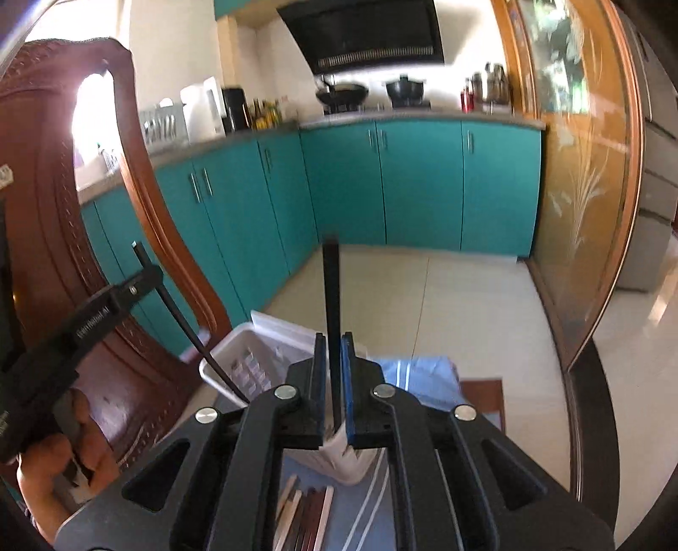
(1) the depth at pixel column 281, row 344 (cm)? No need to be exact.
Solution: 22 centimeters
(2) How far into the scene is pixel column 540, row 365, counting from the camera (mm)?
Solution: 680 millimeters
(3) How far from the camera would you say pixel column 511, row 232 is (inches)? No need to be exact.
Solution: 44 inches
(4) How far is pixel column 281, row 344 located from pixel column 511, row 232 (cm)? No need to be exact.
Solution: 134 centimeters
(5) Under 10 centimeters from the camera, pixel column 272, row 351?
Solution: No
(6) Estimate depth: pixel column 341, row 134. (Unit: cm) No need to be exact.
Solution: 118 centimeters
